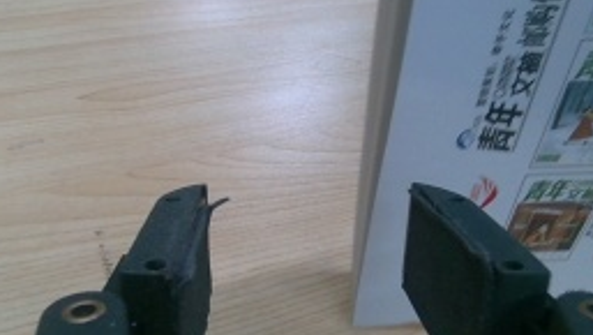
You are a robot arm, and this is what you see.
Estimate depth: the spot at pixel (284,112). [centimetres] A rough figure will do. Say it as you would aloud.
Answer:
twenty-five centimetres
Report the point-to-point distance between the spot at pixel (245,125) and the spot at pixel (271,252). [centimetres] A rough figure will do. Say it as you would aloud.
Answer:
seven centimetres
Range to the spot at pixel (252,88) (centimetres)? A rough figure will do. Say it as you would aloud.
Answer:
twenty-six centimetres
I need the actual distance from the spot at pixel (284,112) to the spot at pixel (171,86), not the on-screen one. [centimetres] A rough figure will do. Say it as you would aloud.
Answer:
six centimetres
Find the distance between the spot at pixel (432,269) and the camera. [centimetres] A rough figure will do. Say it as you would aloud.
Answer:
nine centimetres
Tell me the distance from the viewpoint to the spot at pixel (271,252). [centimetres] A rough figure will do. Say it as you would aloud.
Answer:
nineteen centimetres
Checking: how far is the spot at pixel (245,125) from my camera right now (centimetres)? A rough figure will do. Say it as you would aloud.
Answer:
twenty-four centimetres
